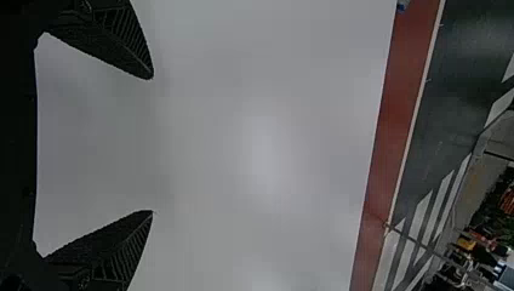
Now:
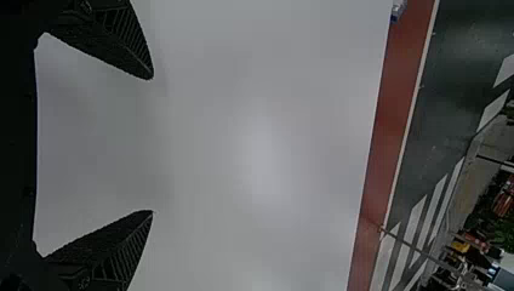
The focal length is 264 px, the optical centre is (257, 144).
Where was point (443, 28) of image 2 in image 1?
[451, 18]
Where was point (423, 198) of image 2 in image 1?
[429, 193]
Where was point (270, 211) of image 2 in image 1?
[269, 195]
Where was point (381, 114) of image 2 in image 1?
[386, 108]
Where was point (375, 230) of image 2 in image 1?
[379, 226]
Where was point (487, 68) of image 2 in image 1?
[496, 62]
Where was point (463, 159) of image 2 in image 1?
[470, 155]
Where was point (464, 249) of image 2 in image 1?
[470, 246]
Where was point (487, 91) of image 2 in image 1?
[496, 86]
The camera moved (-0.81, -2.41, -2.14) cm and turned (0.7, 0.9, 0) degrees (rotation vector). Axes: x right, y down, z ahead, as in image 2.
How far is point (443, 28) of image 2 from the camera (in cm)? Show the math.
Same point in image 1: (451, 18)
Lens distortion: small
Corrected for the turn = (451, 18) rotated by (-0.7, -0.9, 0) degrees = (444, 23)
Parallax in y = 23 - 28 = -5 px, too small to triangulate
Estimated depth ≈ 259.4 cm
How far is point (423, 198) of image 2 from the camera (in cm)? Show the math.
Same point in image 1: (429, 193)
Lens distortion: small
Corrected for the turn = (429, 193) rotated by (-0.7, -0.9, 0) degrees = (424, 196)
Parallax in y = 196 - 198 = -2 px, too small to triangulate
Estimated depth ≈ 426.2 cm
